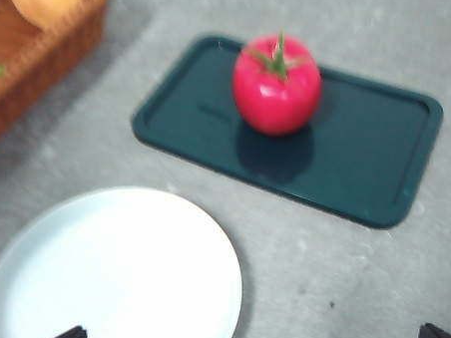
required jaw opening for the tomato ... 8 cm
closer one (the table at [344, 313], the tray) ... the table
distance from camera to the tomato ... 37 cm
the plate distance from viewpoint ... 34 cm
